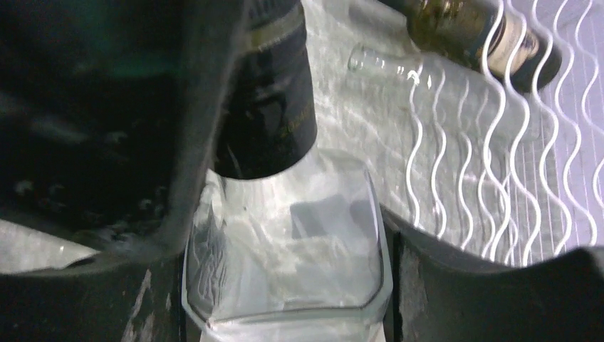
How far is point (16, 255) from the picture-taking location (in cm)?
19.8

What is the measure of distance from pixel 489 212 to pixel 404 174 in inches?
5.64

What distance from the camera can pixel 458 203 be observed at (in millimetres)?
377

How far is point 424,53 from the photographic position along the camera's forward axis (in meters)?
0.384

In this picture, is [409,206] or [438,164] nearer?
[409,206]

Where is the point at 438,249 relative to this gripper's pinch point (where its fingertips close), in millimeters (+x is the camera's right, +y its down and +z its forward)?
(44, 4, -60)

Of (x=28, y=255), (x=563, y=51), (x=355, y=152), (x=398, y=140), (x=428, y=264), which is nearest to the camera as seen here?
(x=428, y=264)

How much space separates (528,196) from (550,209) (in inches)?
1.67

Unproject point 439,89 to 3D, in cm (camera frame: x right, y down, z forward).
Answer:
(17.1, -10.3, 39.7)

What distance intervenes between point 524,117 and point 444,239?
23.7cm

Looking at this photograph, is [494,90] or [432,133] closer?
[432,133]

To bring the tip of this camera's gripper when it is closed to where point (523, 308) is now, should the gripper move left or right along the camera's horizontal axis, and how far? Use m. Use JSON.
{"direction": "right", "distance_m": 0.038}

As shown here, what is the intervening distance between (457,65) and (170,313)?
0.411 m

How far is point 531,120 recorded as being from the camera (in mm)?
441

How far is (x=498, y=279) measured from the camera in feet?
0.153

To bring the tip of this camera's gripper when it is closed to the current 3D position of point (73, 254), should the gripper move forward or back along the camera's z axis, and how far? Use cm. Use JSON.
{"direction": "forward", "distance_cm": 6.1}

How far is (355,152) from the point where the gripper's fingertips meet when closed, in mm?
190

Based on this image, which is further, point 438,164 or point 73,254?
point 438,164

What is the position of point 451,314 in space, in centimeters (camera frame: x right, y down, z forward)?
(3.0, 3.0, 6.3)

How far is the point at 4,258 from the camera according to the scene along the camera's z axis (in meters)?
0.196

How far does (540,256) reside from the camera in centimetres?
42.1

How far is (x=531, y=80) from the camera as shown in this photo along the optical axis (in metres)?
0.403

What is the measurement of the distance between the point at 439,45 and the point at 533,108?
0.193 meters

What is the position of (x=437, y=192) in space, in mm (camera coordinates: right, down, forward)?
(154, 27, 366)

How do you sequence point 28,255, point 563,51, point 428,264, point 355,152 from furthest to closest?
point 563,51 → point 355,152 → point 28,255 → point 428,264

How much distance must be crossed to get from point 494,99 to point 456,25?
151mm

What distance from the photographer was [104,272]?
0.063m
